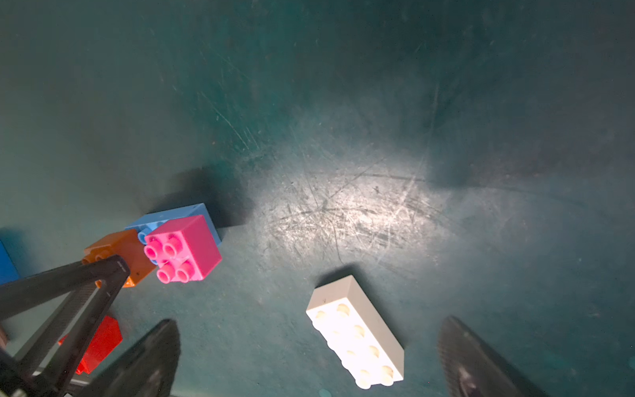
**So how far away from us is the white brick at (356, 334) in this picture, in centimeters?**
16.7 cm

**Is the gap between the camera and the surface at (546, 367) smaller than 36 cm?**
yes

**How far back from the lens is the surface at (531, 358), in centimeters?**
16.5 cm

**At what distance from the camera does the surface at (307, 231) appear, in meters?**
0.172 m

